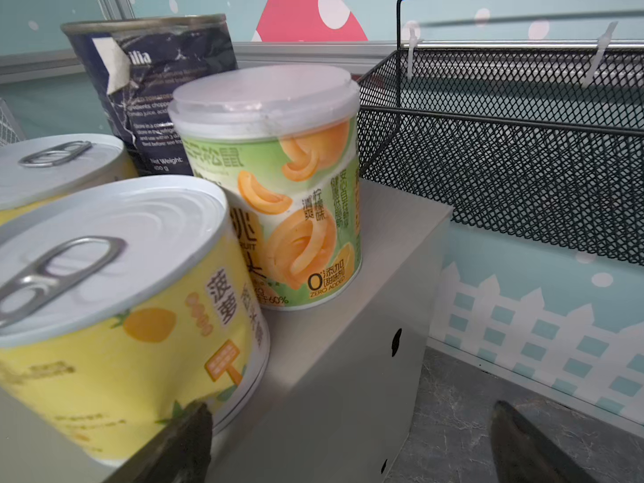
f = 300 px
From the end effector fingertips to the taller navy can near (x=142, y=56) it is 164 millimetres.
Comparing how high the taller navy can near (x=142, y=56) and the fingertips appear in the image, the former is higher.
